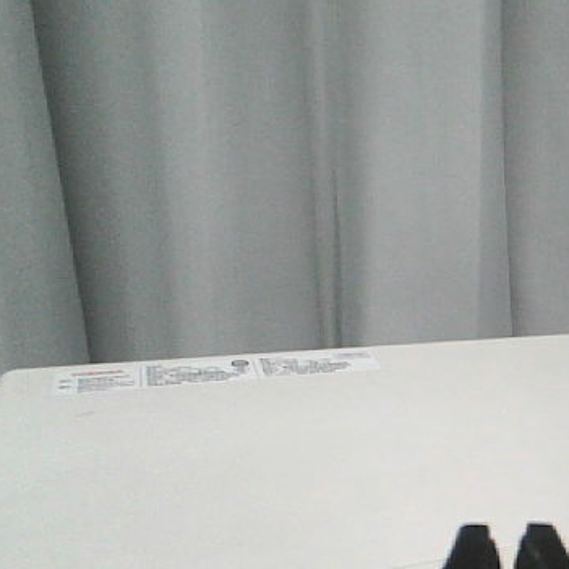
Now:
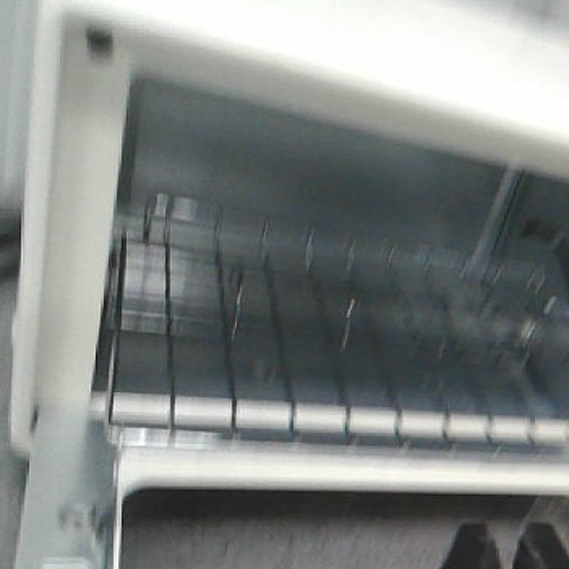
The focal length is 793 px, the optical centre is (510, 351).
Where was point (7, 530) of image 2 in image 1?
out of view
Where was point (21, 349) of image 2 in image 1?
out of view
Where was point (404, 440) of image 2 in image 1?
out of view
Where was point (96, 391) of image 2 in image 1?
out of view
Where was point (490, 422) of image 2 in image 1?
out of view
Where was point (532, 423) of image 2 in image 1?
out of view
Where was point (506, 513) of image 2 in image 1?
out of view
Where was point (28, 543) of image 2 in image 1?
out of view
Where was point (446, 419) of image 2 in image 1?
out of view
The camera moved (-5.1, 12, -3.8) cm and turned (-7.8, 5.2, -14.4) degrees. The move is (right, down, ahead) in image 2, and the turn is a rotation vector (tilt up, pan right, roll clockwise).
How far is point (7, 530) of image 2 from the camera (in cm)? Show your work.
Match in image 1: out of view, so can't triangulate
Estimated depth ≈ 32.3 cm
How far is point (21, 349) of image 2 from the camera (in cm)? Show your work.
Match in image 1: out of view, so can't triangulate
Estimated depth ≈ 30.3 cm
